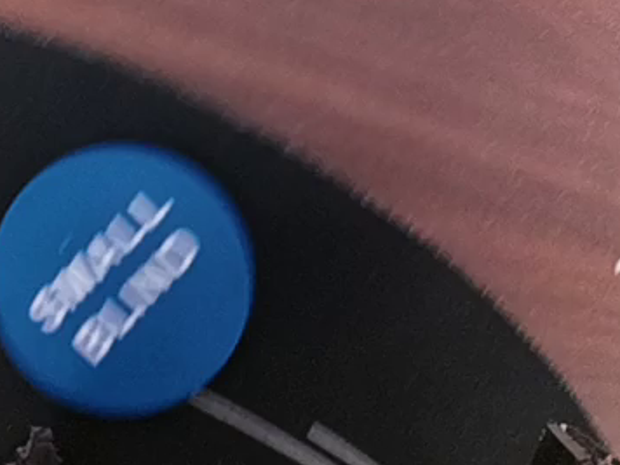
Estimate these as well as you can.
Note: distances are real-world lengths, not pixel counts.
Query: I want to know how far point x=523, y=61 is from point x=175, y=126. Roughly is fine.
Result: 4 inches
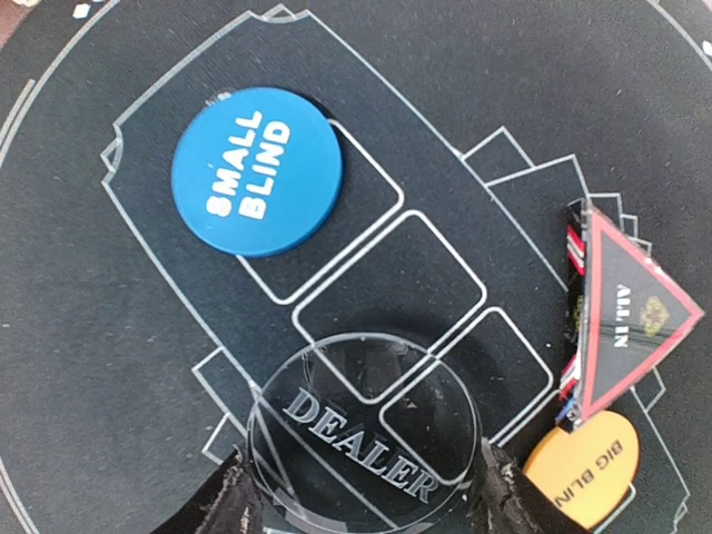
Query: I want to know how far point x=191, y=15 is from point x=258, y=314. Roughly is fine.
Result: 4 inches
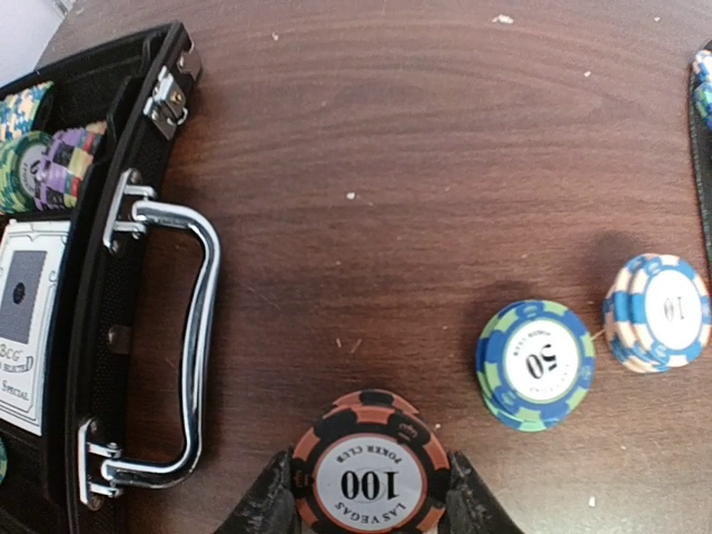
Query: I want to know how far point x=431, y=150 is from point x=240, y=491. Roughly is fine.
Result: 6 inches
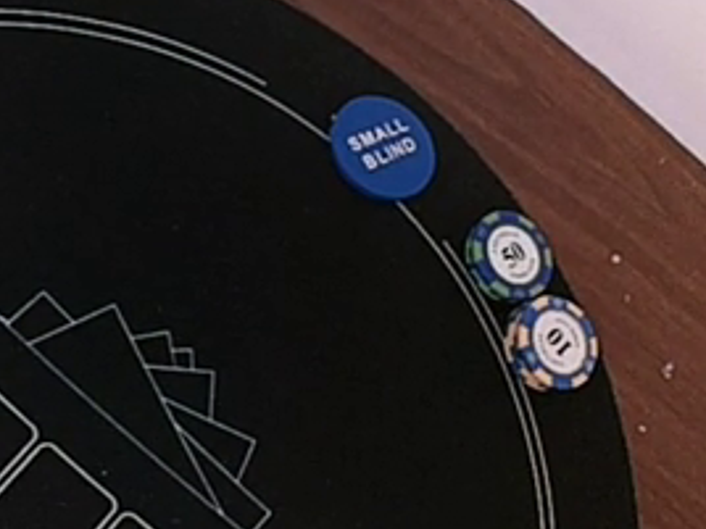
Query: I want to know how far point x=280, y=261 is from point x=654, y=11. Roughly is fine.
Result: 9 inches
